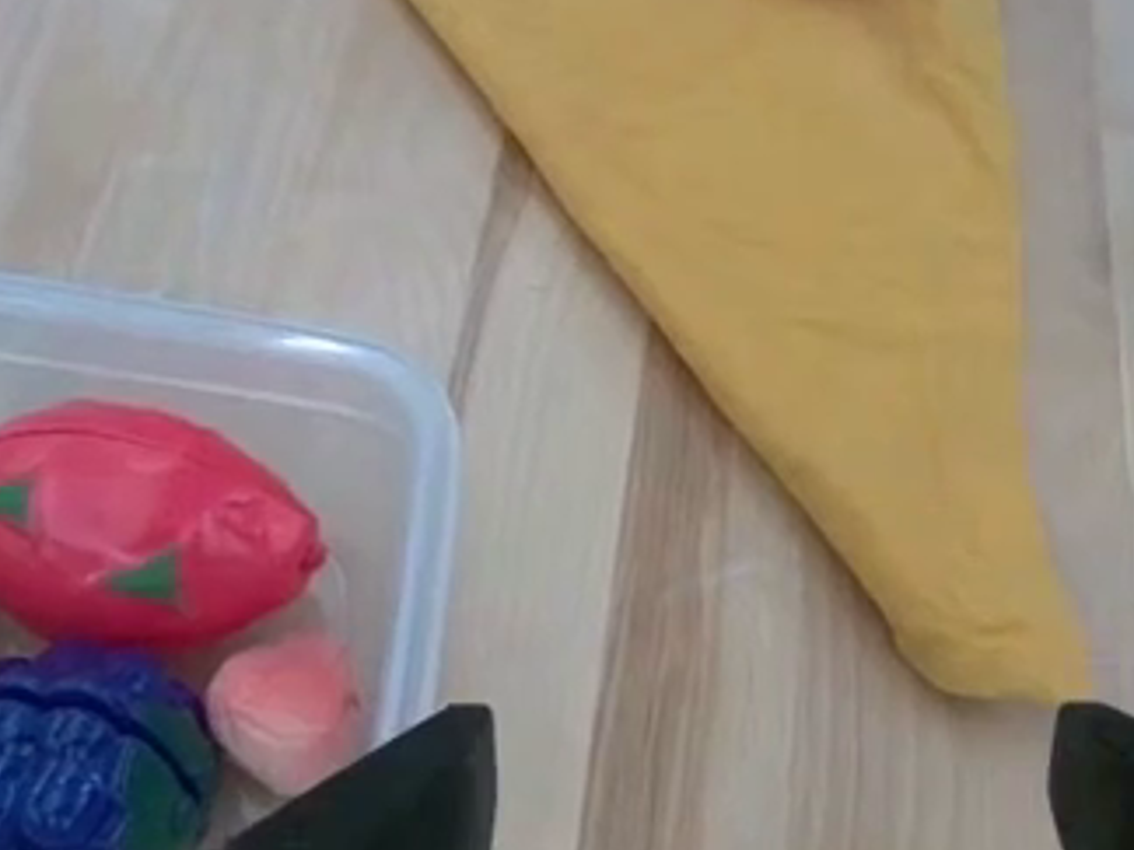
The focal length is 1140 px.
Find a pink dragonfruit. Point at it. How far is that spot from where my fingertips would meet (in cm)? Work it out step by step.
Where the fingertips would meet: pixel (785, 763), depth ~ 11.0 cm
Pink dragonfruit: pixel (113, 529), depth ~ 19.9 cm
Forward = object depth - fingertip depth = 19.9 - 11.0 = 8.9 cm
Right of the fingertips ~ -11.0 cm
Down from the fingertips ~ -2.5 cm
Total distance = sqrt(forward**2 + right**2 + down**2) = sqrt(8.9**2 + (-11.0)**2 + (-2.5)**2) = 14.4 cm
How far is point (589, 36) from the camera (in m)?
0.33
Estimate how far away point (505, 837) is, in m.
0.24
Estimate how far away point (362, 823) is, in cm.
7.8
